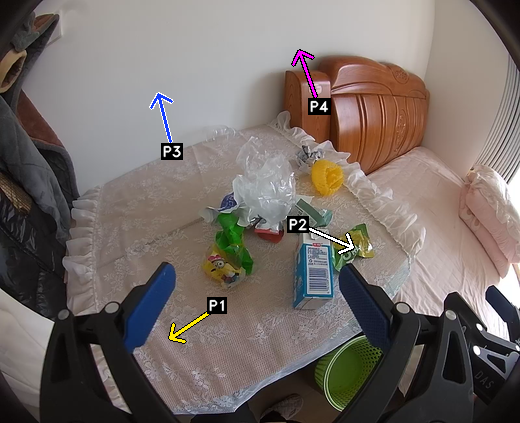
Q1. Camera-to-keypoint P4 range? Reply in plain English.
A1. The depth is 49.5 centimeters.

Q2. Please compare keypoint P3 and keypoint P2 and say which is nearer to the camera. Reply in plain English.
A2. Keypoint P2 is closer.

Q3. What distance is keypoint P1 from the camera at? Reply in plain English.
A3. 23.4 centimeters from the camera.

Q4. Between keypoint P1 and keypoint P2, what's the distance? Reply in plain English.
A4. Best guess: 32.1 centimeters.

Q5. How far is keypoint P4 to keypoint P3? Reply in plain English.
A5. It comes to 46.6 centimeters.

